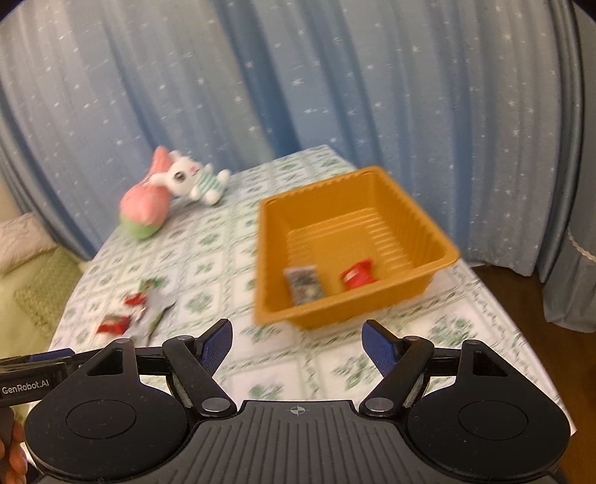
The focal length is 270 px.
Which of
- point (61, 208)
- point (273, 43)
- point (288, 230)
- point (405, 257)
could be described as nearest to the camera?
point (405, 257)

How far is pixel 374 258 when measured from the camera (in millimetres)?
368

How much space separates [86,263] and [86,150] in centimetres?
61.9

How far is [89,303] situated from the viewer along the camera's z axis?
505mm

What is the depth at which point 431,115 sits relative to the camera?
0.70 m

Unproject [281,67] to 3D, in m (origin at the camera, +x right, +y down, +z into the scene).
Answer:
(-0.049, -0.573, 0.699)

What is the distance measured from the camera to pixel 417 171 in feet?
2.80

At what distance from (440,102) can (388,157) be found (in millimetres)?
266

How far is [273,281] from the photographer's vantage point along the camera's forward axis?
324 millimetres

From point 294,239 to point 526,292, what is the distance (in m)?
1.19

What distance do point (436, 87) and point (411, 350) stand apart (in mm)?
845

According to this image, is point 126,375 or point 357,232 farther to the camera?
point 357,232

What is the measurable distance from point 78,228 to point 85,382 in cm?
161.1

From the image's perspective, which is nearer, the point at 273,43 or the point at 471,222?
the point at 273,43

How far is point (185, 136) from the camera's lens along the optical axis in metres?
0.84

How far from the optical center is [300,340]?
0.986 ft

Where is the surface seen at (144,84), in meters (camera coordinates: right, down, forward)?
(-0.516, -0.585, 0.703)

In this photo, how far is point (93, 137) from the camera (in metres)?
0.83

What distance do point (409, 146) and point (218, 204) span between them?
0.62m

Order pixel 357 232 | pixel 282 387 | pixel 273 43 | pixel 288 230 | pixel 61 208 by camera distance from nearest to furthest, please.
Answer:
pixel 282 387, pixel 357 232, pixel 288 230, pixel 273 43, pixel 61 208

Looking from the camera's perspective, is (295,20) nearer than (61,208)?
Yes

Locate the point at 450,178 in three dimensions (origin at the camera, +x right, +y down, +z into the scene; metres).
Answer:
(0.510, -0.265, 0.800)

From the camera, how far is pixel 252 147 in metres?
0.80
